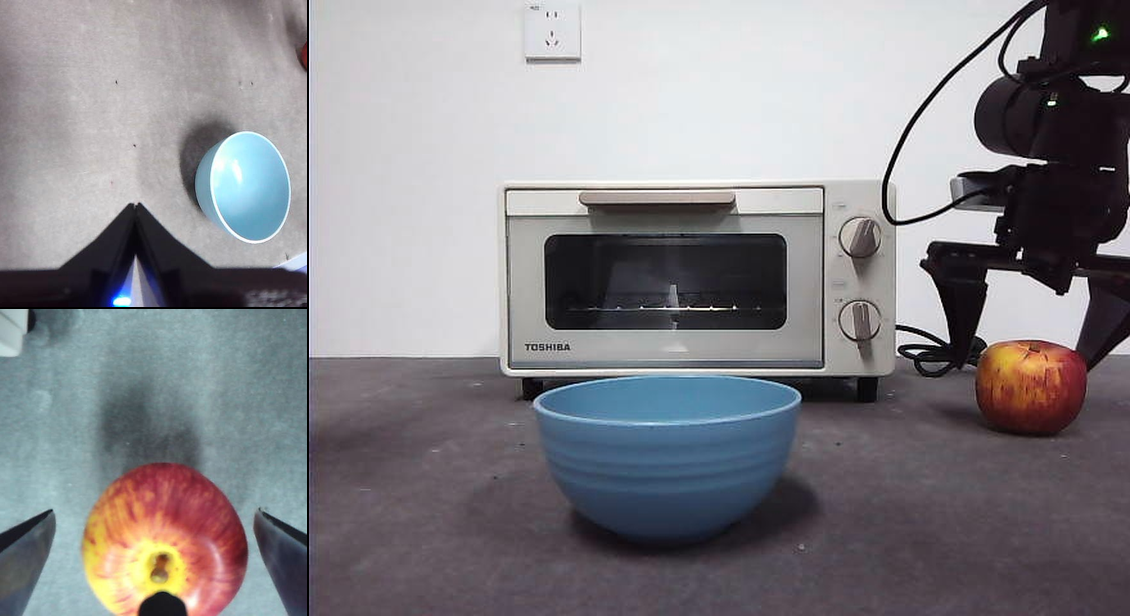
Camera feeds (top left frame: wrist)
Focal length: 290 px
The span of the bowl at (244, 185) from edge to edge is 123 mm.
The z-distance from the camera to the bowl at (244, 185) is 377 mm.
